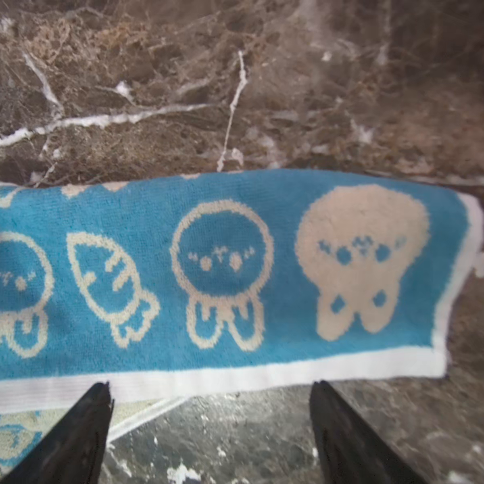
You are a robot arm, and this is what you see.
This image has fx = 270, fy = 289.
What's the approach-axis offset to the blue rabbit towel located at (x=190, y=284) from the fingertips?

I'd say 5.3 centimeters.

